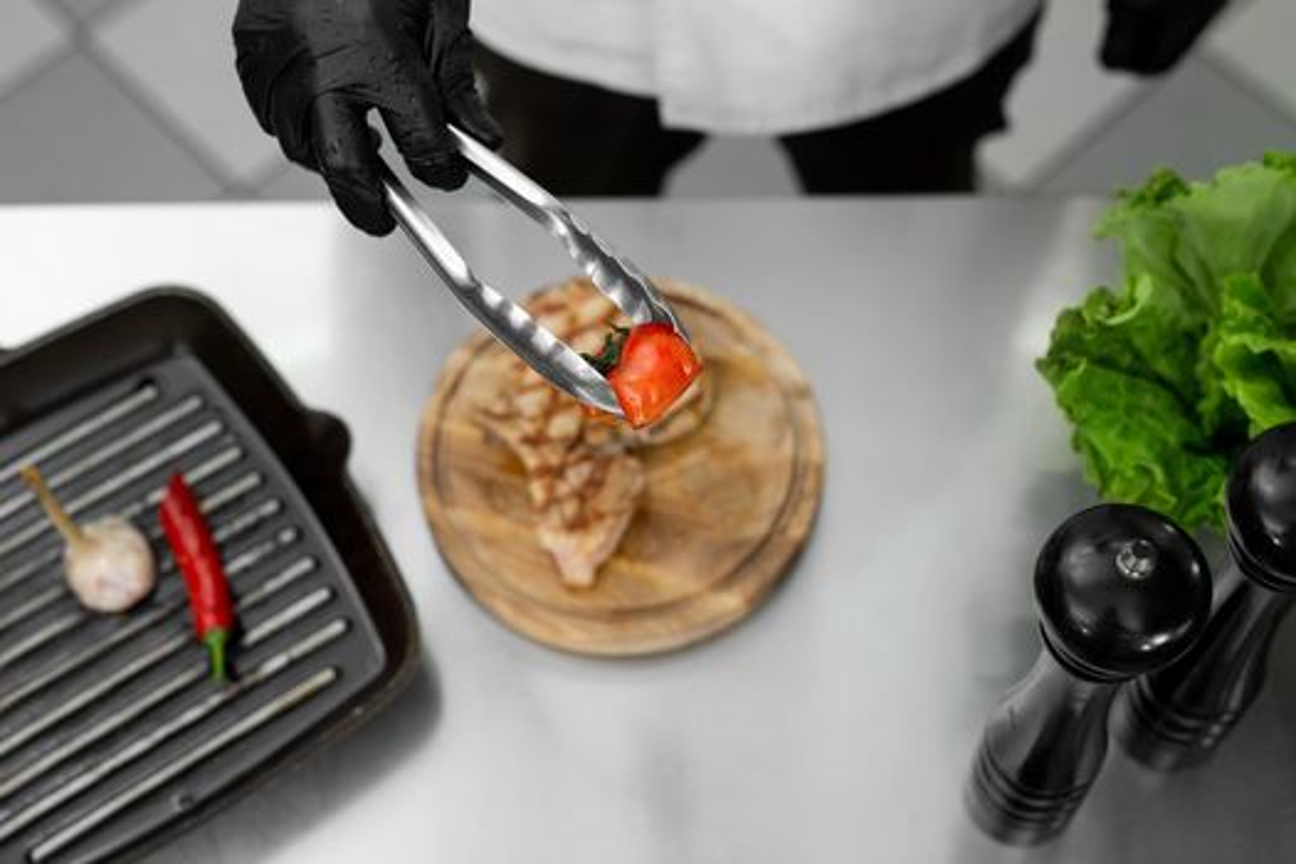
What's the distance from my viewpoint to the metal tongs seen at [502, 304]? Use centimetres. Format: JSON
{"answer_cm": 115}

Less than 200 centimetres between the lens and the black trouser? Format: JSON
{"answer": true}

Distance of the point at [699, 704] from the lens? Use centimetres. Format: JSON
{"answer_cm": 134}

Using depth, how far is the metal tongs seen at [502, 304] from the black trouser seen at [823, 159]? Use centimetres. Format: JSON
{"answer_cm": 63}

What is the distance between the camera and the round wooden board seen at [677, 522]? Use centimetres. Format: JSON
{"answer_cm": 139}

